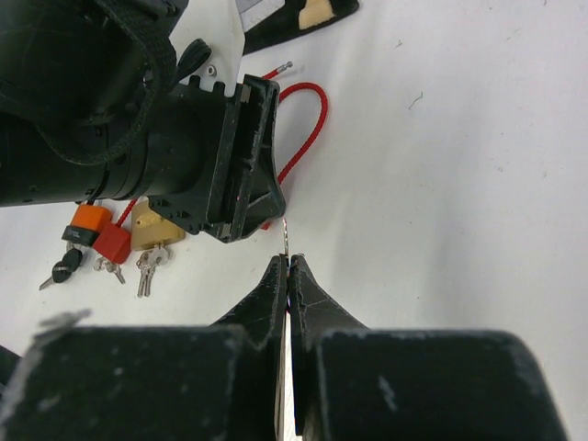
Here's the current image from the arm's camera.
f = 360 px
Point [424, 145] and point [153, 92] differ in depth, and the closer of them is point [153, 92].
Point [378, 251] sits 0.261 metres from the camera.
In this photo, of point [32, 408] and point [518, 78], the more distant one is point [518, 78].
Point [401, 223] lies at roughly 0.260 metres from the camera.
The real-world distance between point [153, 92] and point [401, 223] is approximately 0.187 metres.
